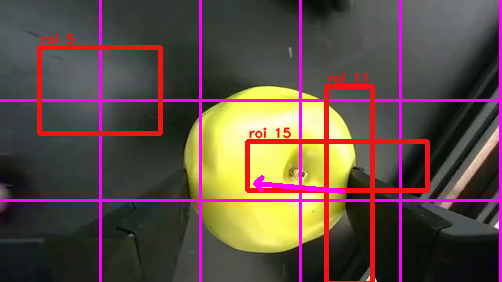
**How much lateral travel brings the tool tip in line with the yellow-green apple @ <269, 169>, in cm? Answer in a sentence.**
Measured sideways from the fingers, the position of the yellow-green apple @ <269, 169> is 0.3 cm left.

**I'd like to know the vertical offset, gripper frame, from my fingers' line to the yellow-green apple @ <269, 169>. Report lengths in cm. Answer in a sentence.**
The vertical component of the yellow-green apple @ <269, 169>'s offset from the gripper axis, in the wrist image, is 1.3 cm up.

